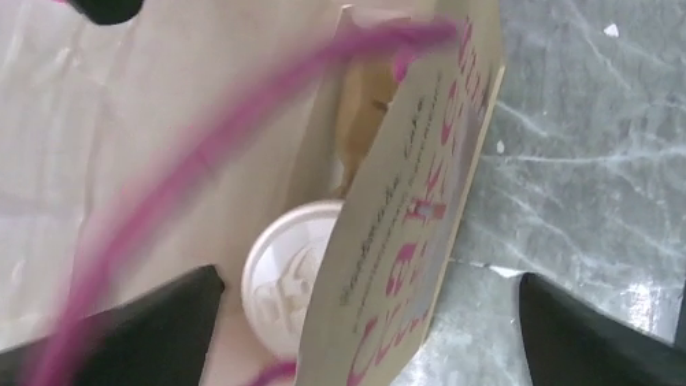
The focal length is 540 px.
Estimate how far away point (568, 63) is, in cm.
36.6
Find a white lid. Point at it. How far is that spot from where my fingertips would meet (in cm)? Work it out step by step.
Where the fingertips would meet: pixel (367, 283), depth ≈ 14.9 cm
White lid: pixel (285, 258), depth ≈ 25.8 cm
Forward = object depth - fingertip depth = 25.8 - 14.9 = 10.9 cm
Right of the fingertips ≈ -4.3 cm
Down from the fingertips ≈ 0.1 cm
Distance = √(forward² + right² + down²) = √(10.9² + (-4.3)² + 0.1²) = 11.7 cm
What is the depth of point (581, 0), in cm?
36.3
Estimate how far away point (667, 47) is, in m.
0.35
